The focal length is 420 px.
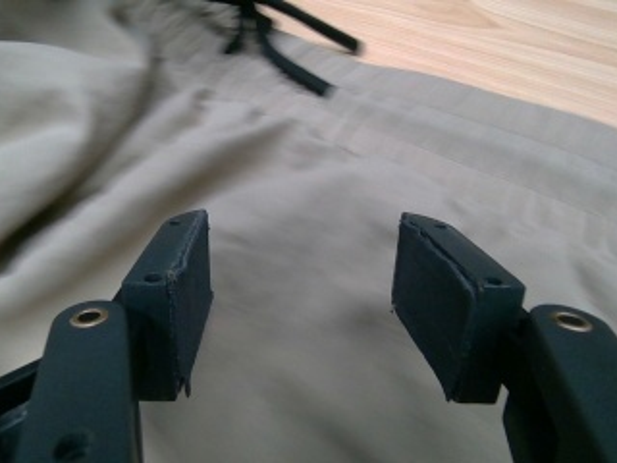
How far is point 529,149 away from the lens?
17.2cm

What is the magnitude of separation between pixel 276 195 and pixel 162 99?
0.077 metres

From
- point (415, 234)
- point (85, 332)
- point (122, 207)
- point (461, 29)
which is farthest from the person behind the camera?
point (461, 29)

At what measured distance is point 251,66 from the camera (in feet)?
0.630

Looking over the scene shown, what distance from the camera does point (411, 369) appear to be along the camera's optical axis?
10.5 centimetres

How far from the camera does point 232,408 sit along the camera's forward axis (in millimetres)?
99

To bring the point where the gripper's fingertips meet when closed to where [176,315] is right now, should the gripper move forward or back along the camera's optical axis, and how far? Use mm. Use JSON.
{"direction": "back", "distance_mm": 41}

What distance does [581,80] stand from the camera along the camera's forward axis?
0.191m

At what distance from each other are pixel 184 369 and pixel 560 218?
0.139 metres

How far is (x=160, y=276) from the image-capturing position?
0.235ft

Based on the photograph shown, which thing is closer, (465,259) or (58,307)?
(465,259)

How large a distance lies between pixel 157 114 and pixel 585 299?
0.167 m

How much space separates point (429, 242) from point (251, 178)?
0.088 metres

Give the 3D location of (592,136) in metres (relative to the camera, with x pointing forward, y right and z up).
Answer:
(0.174, 0.111, 0.037)

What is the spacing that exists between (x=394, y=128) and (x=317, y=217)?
61 millimetres

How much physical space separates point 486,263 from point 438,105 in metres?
0.119

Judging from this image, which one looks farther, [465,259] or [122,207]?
[122,207]

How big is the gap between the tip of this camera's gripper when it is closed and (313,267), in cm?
1.8

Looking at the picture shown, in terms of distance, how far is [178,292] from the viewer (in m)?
0.074

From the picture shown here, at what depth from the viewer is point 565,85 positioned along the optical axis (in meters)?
0.189

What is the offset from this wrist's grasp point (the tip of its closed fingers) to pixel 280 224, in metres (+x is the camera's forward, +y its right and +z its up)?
(0.025, -0.008, 0.009)

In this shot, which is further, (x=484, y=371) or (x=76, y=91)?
(x=76, y=91)

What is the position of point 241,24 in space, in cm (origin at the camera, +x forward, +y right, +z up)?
(20.1, -3.3, 10.1)

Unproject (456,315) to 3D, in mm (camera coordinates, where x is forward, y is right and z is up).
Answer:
(79, 27, -15)

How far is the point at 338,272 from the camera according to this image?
12.9 centimetres

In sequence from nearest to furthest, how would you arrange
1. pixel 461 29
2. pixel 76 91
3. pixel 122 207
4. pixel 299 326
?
pixel 299 326, pixel 122 207, pixel 76 91, pixel 461 29

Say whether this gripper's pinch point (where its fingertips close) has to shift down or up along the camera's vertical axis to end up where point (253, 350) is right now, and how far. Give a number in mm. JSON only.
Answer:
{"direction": "down", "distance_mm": 25}
